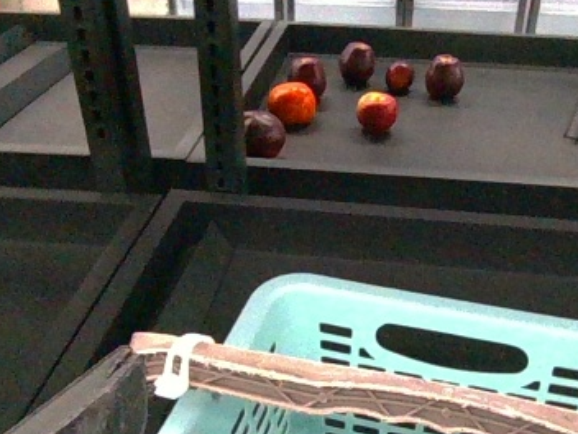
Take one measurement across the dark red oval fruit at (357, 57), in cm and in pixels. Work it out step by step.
True size ~ 9.7 cm
Edge pixels: (357, 41), (357, 86)
Size in pixels = 86 - 41 = 45 px
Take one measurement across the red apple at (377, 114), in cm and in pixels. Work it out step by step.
True size ~ 8.0 cm
Edge pixels: (377, 91), (377, 133)
Size in pixels = 133 - 91 = 42 px
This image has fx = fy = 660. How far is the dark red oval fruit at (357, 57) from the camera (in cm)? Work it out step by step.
Distance from the camera = focal length * true size / size in pixels = 660 * 9.7 / 45 = 142.3 cm
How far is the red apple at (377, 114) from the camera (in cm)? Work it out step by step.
Distance from the camera = focal length * true size / size in pixels = 660 * 8.0 / 42 = 125.7 cm
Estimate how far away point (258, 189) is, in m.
0.925
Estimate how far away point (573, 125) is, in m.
1.227
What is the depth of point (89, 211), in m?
0.837
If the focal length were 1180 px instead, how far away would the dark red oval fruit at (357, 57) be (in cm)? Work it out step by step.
Distance from the camera = focal length * true size / size in pixels = 1180 * 9.7 / 45 = 254.4 cm
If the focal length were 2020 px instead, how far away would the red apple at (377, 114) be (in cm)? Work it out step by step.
Distance from the camera = focal length * true size / size in pixels = 2020 * 8.0 / 42 = 384.8 cm
